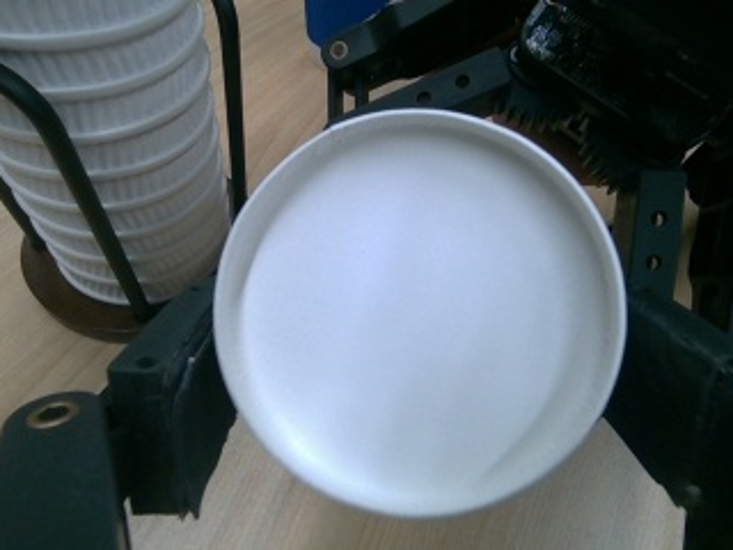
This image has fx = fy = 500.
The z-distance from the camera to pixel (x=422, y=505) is 68 mm.
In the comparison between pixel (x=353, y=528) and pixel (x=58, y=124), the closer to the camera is pixel (x=58, y=124).
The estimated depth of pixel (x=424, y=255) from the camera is 73 mm.
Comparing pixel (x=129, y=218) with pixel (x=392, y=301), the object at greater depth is pixel (x=129, y=218).
